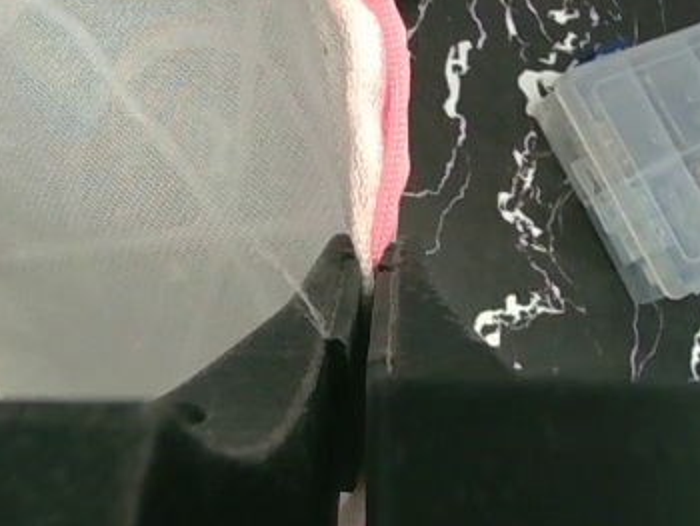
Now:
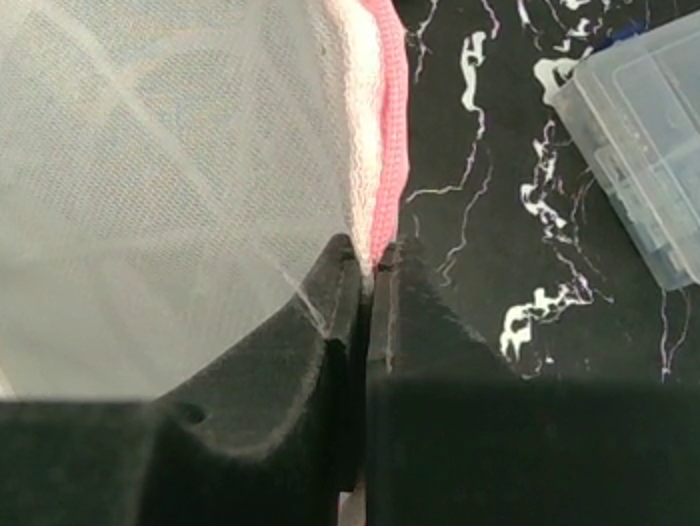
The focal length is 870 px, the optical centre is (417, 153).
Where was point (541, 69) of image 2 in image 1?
[524, 80]
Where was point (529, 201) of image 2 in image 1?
[505, 208]
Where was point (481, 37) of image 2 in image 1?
[466, 46]
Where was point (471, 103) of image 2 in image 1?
[453, 110]
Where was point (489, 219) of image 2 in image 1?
[464, 224]
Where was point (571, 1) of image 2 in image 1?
[559, 14]
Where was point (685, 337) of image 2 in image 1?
[655, 350]
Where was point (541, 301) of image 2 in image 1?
[512, 307]
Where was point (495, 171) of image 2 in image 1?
[473, 177]
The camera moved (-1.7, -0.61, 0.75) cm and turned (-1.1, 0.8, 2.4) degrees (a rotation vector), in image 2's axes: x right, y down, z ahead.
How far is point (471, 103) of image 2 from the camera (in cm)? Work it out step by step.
In image 1: (453, 110)
Lens distortion: small
Without the rotation = (453, 110) rotated by (1.1, -0.8, -2.4) degrees = (439, 92)
Disparity in x = 439 - 471 = -32 px
Pixels from centre = 439 - 417 = 22 px
Depth = (focal length × move right - pixels from centre × move ahead) / disparity = (870 × (-1.7) - 22 × 0.75) / (-32) = (-1479 - 16.5) / (-32) = -1495.5 / (-32) = 46.7 cm
